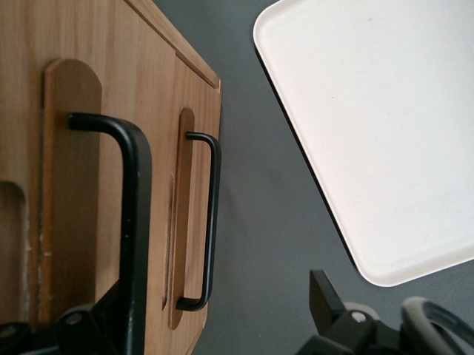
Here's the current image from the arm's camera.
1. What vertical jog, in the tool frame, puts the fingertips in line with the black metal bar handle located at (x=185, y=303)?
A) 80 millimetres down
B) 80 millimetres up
A
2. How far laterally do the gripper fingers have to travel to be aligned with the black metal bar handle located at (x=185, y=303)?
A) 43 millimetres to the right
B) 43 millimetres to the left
B
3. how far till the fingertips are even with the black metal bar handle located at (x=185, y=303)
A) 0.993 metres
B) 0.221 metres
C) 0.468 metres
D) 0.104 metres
D
